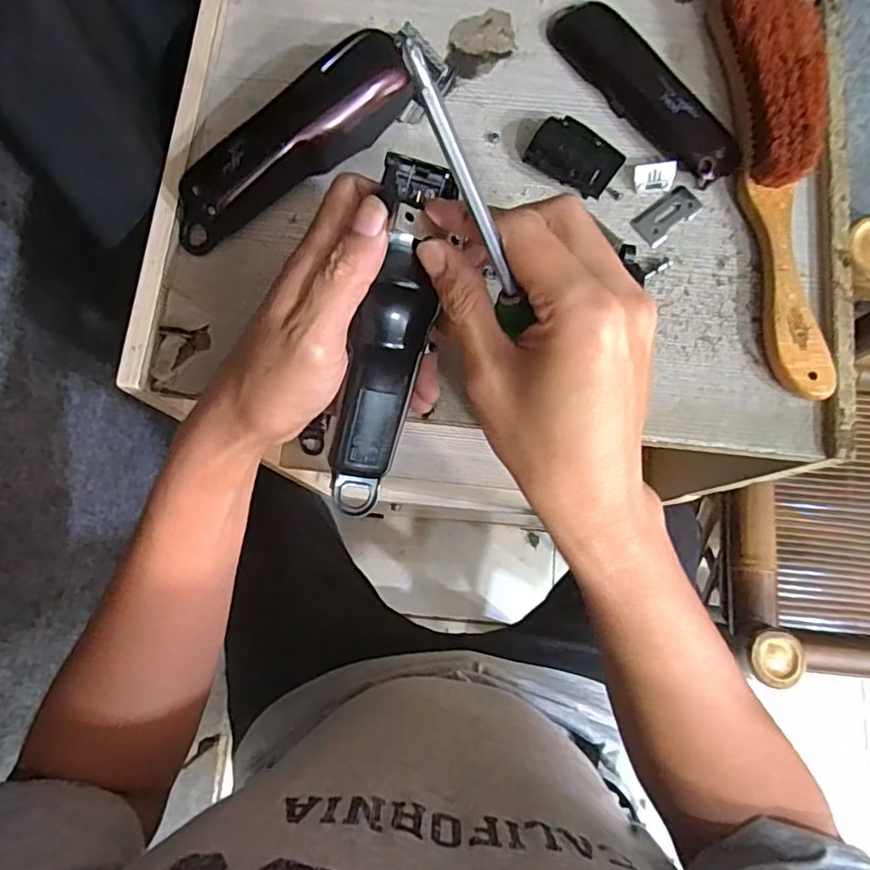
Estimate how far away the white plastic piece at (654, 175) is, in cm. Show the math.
Endpoints: (632, 176), (675, 176)
Real span ≈ 2.5 cm
Apparent span = 675 - 632 = 43 px
Focal length ≈ 590 px
Depth = focal length * real span / apparent span = 590 * 2.5 / 43 = 34.3 cm
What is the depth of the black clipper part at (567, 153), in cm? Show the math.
Endpoints: (535, 132), (612, 178)
Real span ≈ 5.3 cm
Apparent span = sqrt((612 - 535)^2 + (178 - 132)^2) = 90 px
Depth = focal length * real span / apparent span = 590 * 5.3 / 90 = 34.7 cm
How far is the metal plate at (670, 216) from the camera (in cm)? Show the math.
Endpoints: (640, 237), (693, 193)
Real span ≈ 4.0 cm
Apparent span = sqrt((693 - 640)^2 + (237 - 193)^2) = 69 px
Depth = focal length * real span / apparent span = 590 * 4.0 / 69 = 34.2 cm
